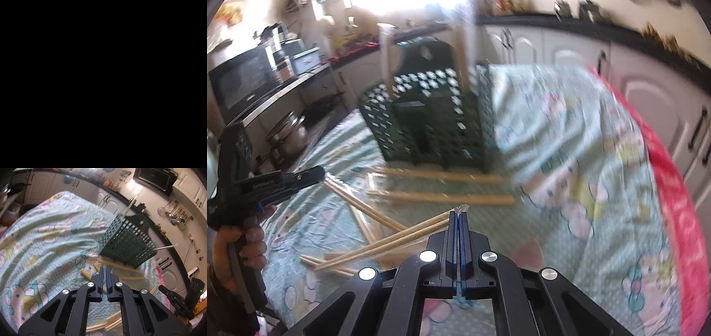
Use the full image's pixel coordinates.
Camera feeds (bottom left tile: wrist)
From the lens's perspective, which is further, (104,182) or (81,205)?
(104,182)

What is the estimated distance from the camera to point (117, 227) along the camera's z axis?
194mm

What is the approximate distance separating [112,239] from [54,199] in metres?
0.39

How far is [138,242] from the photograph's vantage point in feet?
0.68

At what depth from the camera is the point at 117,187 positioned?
1.44 m

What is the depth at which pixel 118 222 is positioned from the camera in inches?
7.44

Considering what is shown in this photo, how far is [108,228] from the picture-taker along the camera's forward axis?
0.802 feet

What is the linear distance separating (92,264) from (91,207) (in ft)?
1.31

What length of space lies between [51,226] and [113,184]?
1.90 m

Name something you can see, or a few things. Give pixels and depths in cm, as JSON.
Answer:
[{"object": "floral cloth", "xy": [45, 240], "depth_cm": 16.0}, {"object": "dark green slotted utensil basket", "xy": [127, 245], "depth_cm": 21.4}]

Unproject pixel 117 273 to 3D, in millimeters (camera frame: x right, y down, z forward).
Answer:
(43, 68, 230)

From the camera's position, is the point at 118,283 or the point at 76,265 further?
the point at 76,265

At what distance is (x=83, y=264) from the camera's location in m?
0.19

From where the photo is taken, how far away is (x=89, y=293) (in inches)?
2.66

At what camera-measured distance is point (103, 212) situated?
0.51m

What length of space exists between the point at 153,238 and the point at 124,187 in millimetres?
1462

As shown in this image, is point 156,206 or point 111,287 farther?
point 156,206

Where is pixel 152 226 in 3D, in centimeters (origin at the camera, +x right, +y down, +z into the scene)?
(48.1, -22.9, 65.3)
